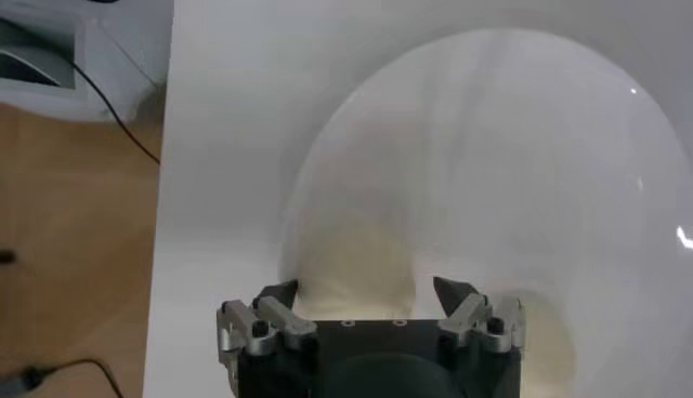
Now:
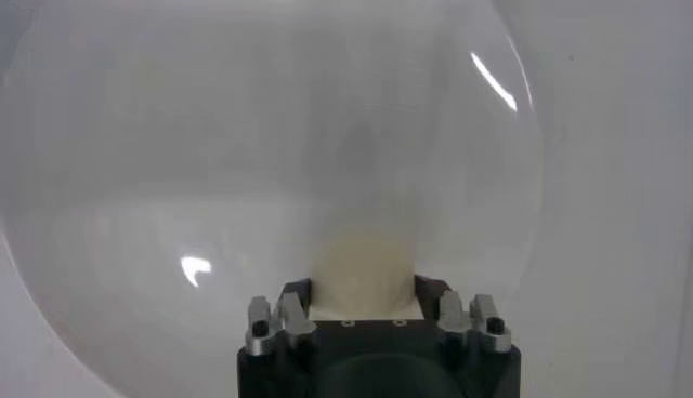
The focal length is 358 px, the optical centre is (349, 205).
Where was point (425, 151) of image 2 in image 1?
[588, 237]
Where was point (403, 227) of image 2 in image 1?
[561, 301]
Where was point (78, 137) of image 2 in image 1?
[332, 202]
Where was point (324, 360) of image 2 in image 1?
on the gripper
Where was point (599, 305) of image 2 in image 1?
out of view
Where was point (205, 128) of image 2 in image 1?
[419, 201]
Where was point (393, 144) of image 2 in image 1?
[562, 228]
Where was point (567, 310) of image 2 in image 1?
out of view
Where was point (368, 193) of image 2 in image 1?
[536, 267]
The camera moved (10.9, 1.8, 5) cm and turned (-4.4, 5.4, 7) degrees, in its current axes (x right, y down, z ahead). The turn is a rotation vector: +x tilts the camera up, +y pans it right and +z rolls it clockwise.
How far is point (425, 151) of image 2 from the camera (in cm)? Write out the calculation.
Match in image 1: (588, 237)
Lens distortion: small
Corrected for the turn = (588, 237) rotated by (4.4, -5.4, -7) degrees = (542, 183)
Parallax in x = 542 - 425 = 117 px
Pixels from centre = 542 - 349 = 193 px
Depth = (focal length · move right - pixels from centre · move ahead) / parallax = (358 · 10.9 - 193 · 5) / 117 = (3902.2 - 965) / 117 = 2937.2 / 117 = 25.1 cm
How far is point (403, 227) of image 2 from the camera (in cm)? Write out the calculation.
Match in image 1: (561, 301)
Lens distortion: small
Corrected for the turn = (561, 301) rotated by (4.4, -5.4, -7) degrees = (523, 245)
Parallax in x = 523 - 403 = 120 px
Pixels from centre = 523 - 349 = 174 px
Depth = (focal length · move right - pixels from centre · move ahead) / parallax = (358 · 10.9 - 174 · 5) / 120 = (3902.2 - 870) / 120 = 3032.2 / 120 = 25.3 cm
